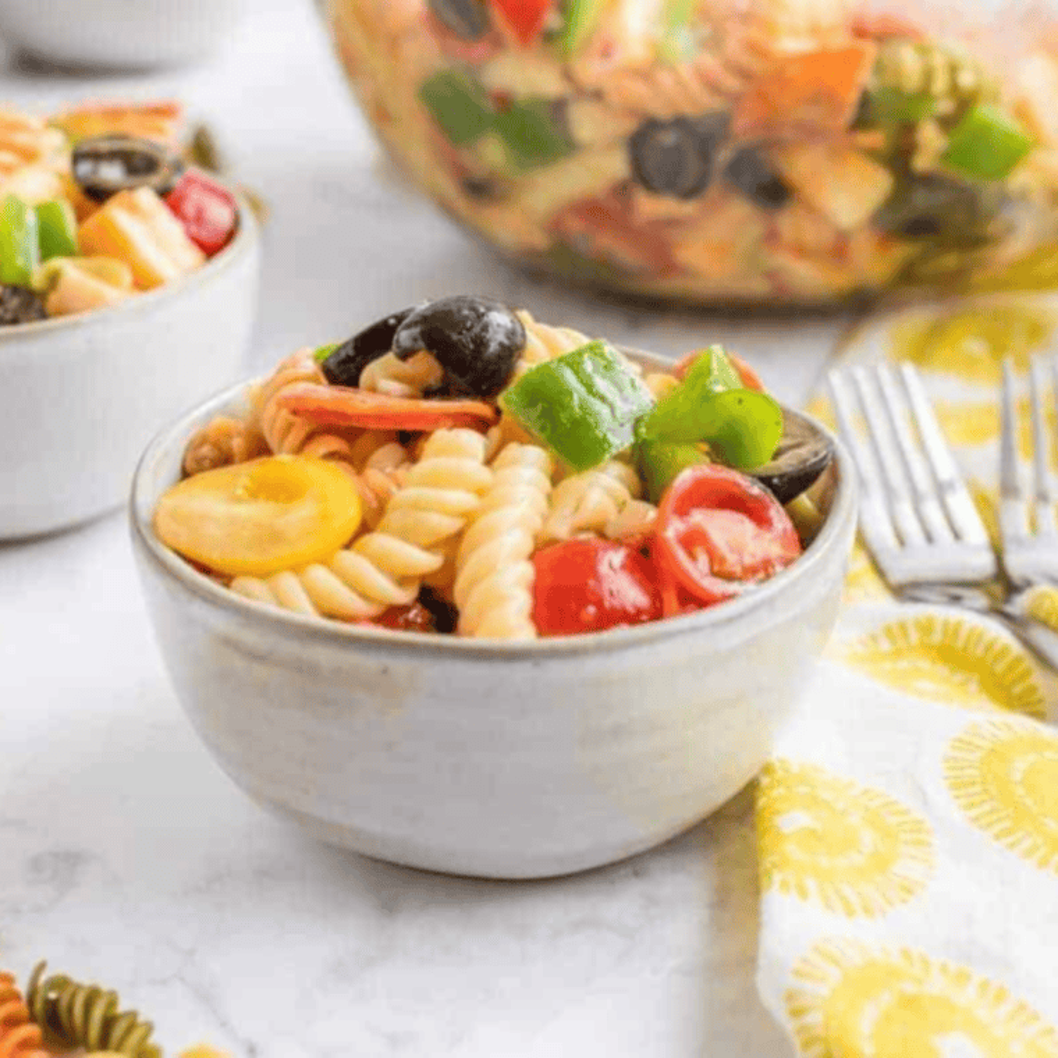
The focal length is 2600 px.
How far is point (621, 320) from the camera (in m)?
0.618
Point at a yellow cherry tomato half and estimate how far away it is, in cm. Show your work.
Position in the image: (261, 515)
Edge pixels: (155, 526), (359, 504)
Apparent span = √((359 − 155)² + (526 − 504)²) = 205 px
Real span ≈ 3.1 cm
Depth = focal length × real span / apparent span = 2600 × 3.1 / 205 = 39.3 cm
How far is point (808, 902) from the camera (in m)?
0.384
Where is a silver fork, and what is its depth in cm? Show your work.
Position in the image: (919, 499)
Edge pixels: (852, 368), (1053, 666)
Apparent span = √((1053 − 852)² + (666 − 368)²) = 359 px
Real span ≈ 6.9 cm
Depth = focal length × real span / apparent span = 2600 × 6.9 / 359 = 50.0 cm
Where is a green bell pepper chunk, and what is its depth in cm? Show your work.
Position in the image: (581, 404)
Edge pixels: (500, 403), (652, 404)
Apparent span = √((652 − 500)² + (404 − 403)²) = 152 px
Real span ≈ 2.3 cm
Depth = focal length × real span / apparent span = 2600 × 2.3 / 152 = 39.3 cm
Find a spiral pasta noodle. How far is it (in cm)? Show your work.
Position in the image: (393, 538)
Edge pixels: (293, 610), (485, 448)
Apparent span = √((485 − 293)² + (610 − 448)²) = 251 px
Real span ≈ 3.7 cm
Depth = focal length × real span / apparent span = 2600 × 3.7 / 251 = 38.3 cm
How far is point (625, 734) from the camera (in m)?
0.371
